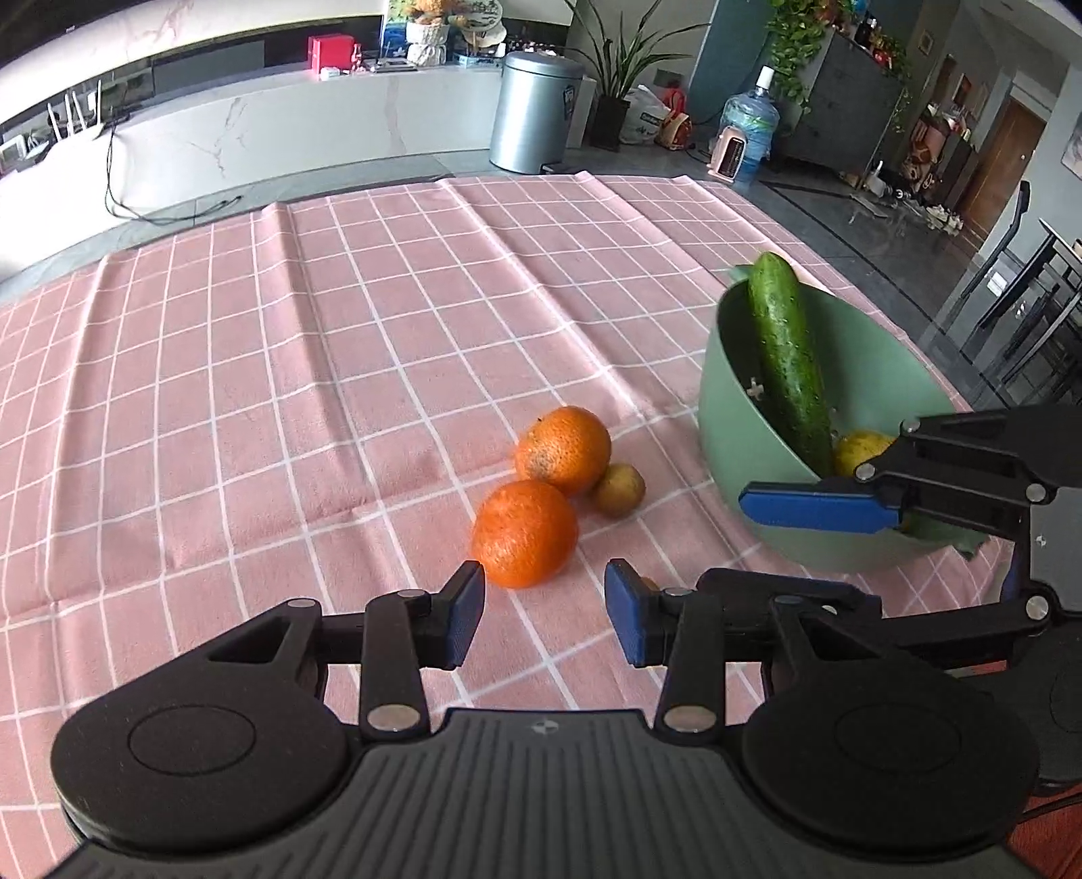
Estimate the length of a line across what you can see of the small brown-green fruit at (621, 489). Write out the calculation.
Physical size ≈ 2.7 cm
Endpoints: (603, 515), (636, 468)
Apparent size = √((636 - 603)² + (515 - 468)²) = 57 px
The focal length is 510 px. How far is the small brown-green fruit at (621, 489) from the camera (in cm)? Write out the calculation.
Distance from the camera = focal length × physical size / apparent size = 510 × 2.7 / 57 = 24.2 cm
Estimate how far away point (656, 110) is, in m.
1.784
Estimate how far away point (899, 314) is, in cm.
153.7
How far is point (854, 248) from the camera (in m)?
1.838
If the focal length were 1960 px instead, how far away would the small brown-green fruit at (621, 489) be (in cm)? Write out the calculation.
Distance from the camera = focal length × physical size / apparent size = 1960 × 2.7 / 57 = 92.8 cm
